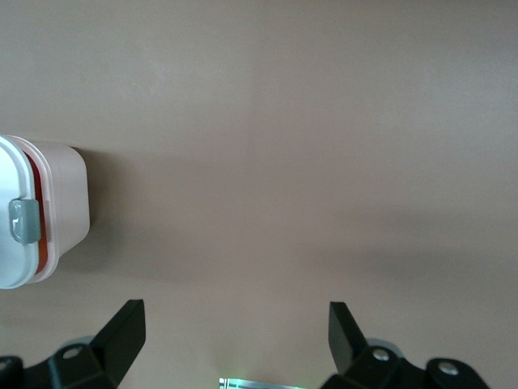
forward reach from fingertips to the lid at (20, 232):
0.291 m
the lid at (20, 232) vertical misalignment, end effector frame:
Down by 0.028 m
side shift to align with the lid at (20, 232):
Left by 0.338 m
